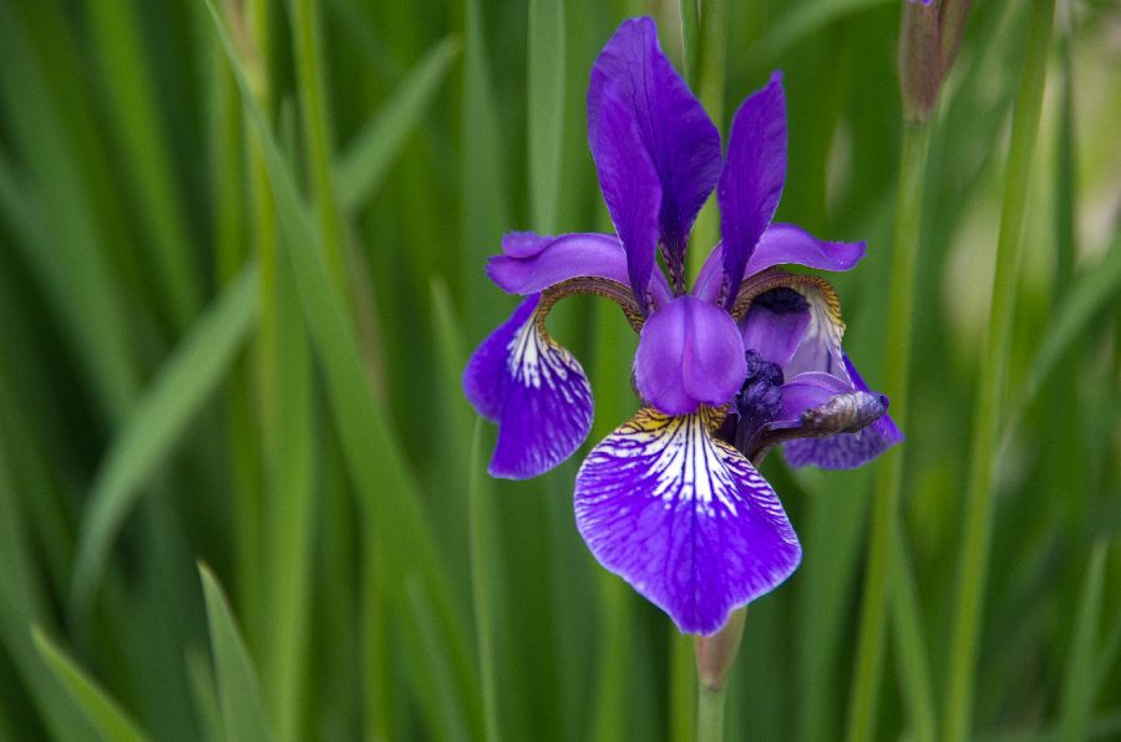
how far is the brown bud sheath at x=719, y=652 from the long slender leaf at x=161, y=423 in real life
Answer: A string stretched from the long slender leaf at x=161, y=423 to the brown bud sheath at x=719, y=652 would measure 16.2 cm.
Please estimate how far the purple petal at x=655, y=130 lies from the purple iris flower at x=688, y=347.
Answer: The distance separating the purple petal at x=655, y=130 and the purple iris flower at x=688, y=347 is roughly 3.5 cm.
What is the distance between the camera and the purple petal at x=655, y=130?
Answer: The estimated depth of the purple petal at x=655, y=130 from the camera is 28.2 cm.
